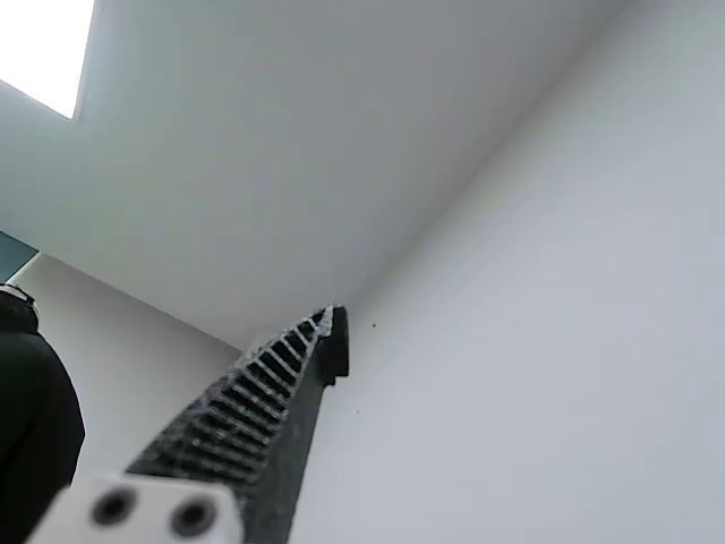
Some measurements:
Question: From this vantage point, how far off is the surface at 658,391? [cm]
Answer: 51.1cm, roughly.

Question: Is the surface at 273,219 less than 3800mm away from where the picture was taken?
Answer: yes

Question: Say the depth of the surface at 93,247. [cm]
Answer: Approximately 168.9cm.

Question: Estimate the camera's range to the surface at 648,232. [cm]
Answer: 66.0cm from the camera.

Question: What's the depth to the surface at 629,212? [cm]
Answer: I'd estimate 71.8cm.

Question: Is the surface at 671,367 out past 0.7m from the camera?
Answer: no

